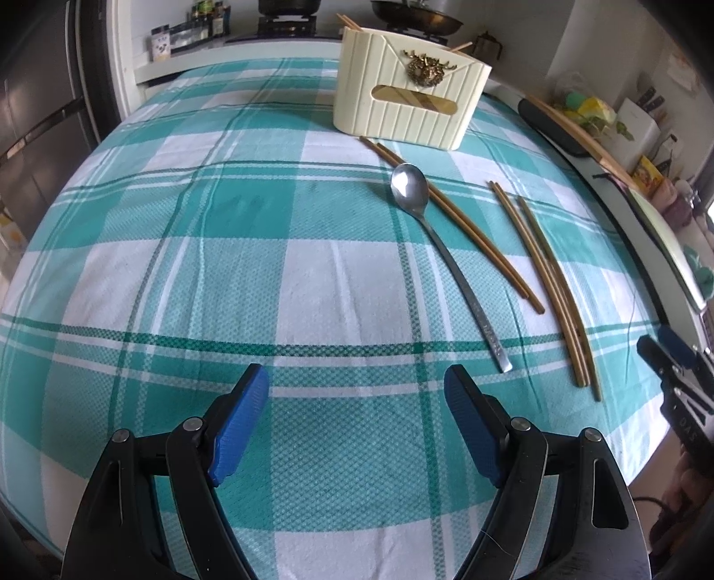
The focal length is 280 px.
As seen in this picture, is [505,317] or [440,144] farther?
[440,144]

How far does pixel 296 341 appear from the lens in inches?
5.73

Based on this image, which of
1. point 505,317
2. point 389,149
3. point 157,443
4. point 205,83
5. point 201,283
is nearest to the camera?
point 157,443

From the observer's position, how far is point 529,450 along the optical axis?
0.06 meters

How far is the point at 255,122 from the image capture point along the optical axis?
271 mm

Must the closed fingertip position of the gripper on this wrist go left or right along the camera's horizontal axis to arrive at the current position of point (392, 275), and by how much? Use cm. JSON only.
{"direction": "right", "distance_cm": 2.5}

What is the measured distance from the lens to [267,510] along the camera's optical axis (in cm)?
9.6

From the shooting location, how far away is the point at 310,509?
0.327 feet

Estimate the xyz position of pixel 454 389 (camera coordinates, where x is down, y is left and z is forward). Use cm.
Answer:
(3.8, -4.1, 10.2)

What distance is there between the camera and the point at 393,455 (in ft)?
0.39

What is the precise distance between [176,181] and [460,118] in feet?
1.01

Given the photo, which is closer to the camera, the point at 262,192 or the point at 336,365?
the point at 336,365

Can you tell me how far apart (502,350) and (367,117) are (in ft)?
0.86

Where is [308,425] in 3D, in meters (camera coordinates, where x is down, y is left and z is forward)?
(0.063, 0.023, 0.123)

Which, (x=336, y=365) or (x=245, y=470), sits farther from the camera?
(x=336, y=365)

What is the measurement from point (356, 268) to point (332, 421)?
3.75 inches

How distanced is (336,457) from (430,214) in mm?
193

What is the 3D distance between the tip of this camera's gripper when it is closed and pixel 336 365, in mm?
15

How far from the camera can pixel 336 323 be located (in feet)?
0.51

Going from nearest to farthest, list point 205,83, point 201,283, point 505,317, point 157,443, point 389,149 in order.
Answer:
point 157,443 < point 201,283 < point 505,317 < point 389,149 < point 205,83

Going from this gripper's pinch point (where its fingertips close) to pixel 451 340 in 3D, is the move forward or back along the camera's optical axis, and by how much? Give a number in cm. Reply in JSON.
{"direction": "forward", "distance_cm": 2.8}

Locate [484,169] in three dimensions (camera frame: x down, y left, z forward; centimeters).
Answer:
(-15.6, -16.0, 28.8)

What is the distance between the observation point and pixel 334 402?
131 mm

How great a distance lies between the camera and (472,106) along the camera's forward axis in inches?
9.42

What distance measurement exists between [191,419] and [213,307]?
9.0 cm

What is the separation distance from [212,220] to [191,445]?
0.17 meters

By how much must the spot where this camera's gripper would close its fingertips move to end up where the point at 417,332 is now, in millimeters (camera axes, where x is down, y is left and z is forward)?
(-13, -37, 28)
